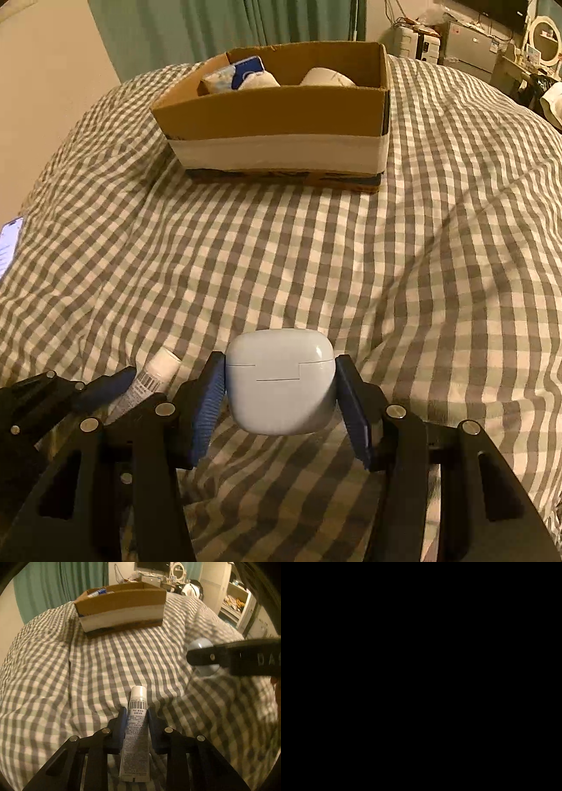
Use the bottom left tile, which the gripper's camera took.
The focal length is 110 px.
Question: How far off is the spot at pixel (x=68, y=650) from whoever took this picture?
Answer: The spot at pixel (x=68, y=650) appears at a camera distance of 20.3 centimetres.

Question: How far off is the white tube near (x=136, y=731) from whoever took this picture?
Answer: The white tube near (x=136, y=731) appears at a camera distance of 10.3 centimetres.

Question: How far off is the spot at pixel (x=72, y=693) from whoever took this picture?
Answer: The spot at pixel (x=72, y=693) appears at a camera distance of 13.8 centimetres.

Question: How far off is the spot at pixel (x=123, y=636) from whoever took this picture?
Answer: The spot at pixel (x=123, y=636) appears at a camera distance of 23.5 centimetres.

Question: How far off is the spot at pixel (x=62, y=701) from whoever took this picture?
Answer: The spot at pixel (x=62, y=701) appears at a camera distance of 13.0 centimetres.

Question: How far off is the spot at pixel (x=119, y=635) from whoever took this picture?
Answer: The spot at pixel (x=119, y=635) appears at a camera distance of 23.8 centimetres.

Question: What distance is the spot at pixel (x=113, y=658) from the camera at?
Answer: The spot at pixel (x=113, y=658) is at a depth of 19.3 centimetres.

